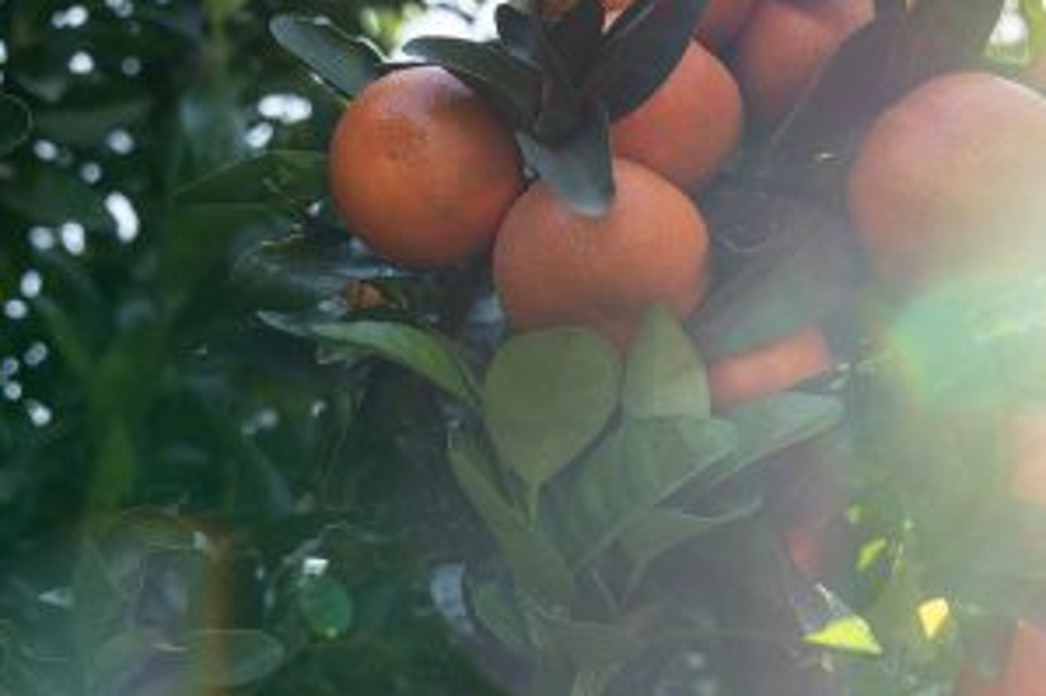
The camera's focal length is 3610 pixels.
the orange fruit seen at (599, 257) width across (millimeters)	59
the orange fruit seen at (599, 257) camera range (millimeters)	997
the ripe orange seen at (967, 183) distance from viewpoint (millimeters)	981
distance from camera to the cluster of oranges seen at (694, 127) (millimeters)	1029
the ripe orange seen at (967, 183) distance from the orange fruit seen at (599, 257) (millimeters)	102
